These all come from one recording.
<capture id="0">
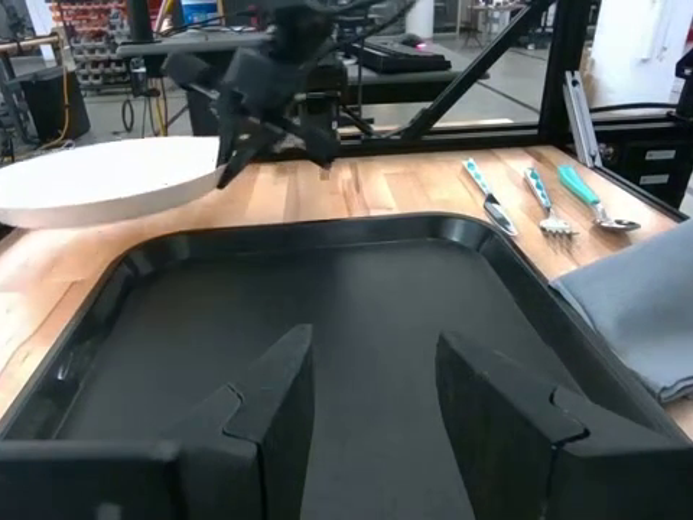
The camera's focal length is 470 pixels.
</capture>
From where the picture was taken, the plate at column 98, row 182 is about 20.4 inches away.
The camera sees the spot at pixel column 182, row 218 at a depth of 21.1 inches.
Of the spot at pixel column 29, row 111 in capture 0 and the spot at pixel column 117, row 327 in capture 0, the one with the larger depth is the spot at pixel column 29, row 111 in capture 0.
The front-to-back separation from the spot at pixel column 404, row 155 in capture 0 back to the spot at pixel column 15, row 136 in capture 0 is 108.9 inches.
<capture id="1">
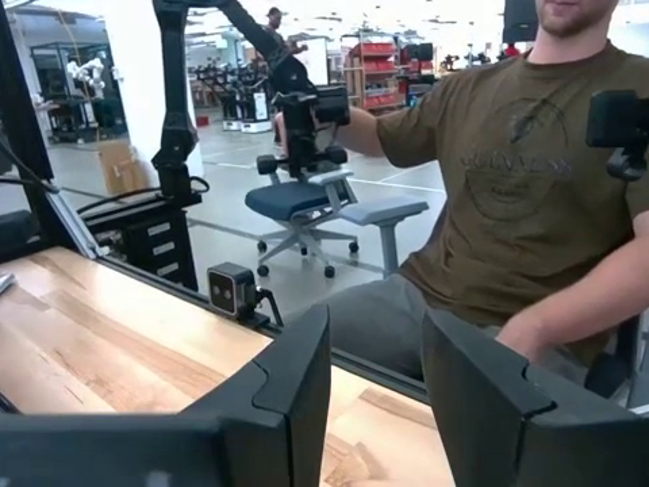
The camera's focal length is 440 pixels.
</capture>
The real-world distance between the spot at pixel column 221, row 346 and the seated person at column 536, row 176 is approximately 17.4 inches.
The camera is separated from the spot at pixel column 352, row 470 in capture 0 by 9.5 inches.
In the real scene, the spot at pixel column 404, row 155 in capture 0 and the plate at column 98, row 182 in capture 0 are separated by 16.8 inches, point to point.
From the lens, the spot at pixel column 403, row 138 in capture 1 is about 29.0 inches away.
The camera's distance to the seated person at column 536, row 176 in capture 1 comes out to 22.1 inches.
